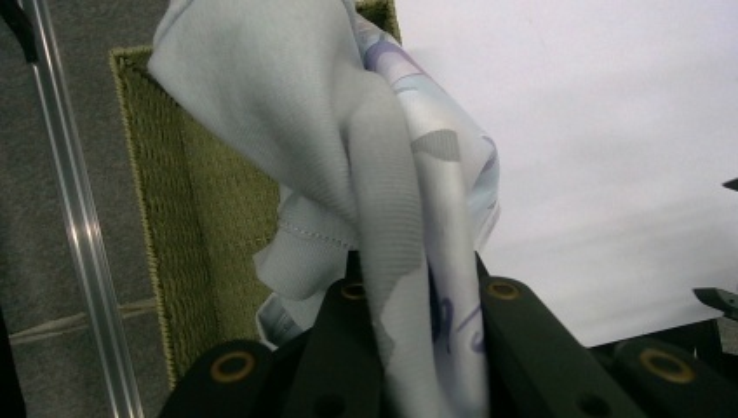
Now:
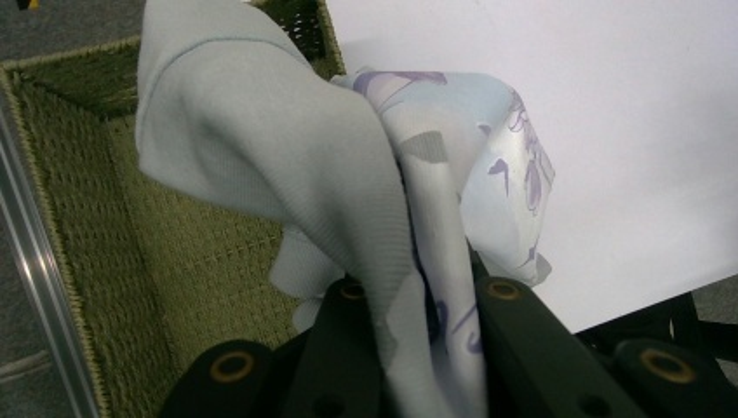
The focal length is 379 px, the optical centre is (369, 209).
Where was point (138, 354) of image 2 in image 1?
[194, 317]
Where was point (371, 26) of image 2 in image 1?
[427, 38]
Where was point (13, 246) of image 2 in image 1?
[62, 214]
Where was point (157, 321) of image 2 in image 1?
[209, 290]
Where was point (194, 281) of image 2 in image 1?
[244, 258]
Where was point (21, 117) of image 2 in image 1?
[123, 97]
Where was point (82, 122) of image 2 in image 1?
[163, 105]
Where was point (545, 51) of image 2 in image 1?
[590, 73]
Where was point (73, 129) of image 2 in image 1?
[157, 111]
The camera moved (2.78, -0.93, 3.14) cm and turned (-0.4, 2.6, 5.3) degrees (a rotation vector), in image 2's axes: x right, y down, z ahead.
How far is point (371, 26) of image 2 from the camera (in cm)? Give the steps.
Match in image 1: (427, 38)
Lens distortion: small
Corrected for the turn = (427, 38) rotated by (0.4, -2.6, -5.3) degrees = (394, 32)
Disparity in x = 394 - 371 = 23 px
Pixels from centre = 394 - 369 = 25 px
Depth = (focal length * move right - pixels from centre * move ahead) / disparity = (379 * 2.78 - 25 * 3.14) / 23 = (1053.62 - 78.5) / 23 = 975.12 / 23 = 42.4 cm
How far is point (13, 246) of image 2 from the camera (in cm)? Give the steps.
Match in image 1: (62, 214)
Lens distortion: small
Corrected for the turn = (62, 214) rotated by (0.4, -2.6, -5.3) degrees = (34, 242)
Disparity in x = 34 - 13 = 21 px
Pixels from centre = 34 - 369 = -335 px
Depth = (focal length * move right - pixels from centre * move ahead) / disparity = (379 * 2.78 - (-335) * 3.14) / 21 = (1053.62 - (-1051.9)) / 21 = 2105.52 / 21 = 100.3 cm
